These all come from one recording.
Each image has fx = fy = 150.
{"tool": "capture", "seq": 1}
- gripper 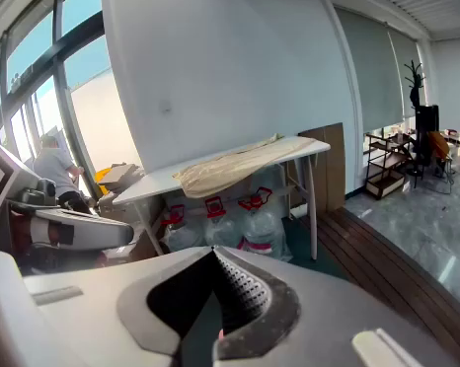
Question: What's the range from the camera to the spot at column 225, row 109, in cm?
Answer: 115.8

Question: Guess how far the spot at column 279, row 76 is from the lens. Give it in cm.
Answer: 112.6

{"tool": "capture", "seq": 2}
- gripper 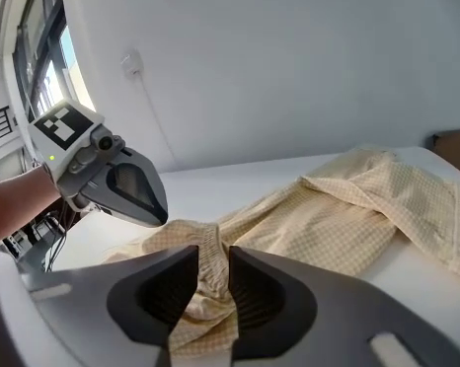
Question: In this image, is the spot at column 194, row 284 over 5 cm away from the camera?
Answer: yes

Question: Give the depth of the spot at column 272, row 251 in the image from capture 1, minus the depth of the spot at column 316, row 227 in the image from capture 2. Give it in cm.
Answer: 73.1

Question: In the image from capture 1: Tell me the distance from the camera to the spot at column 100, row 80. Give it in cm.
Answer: 109.9

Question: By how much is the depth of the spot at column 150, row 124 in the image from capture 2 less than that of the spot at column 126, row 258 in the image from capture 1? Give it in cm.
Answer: 10.2

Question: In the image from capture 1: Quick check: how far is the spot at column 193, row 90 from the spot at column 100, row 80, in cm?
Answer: 123.5

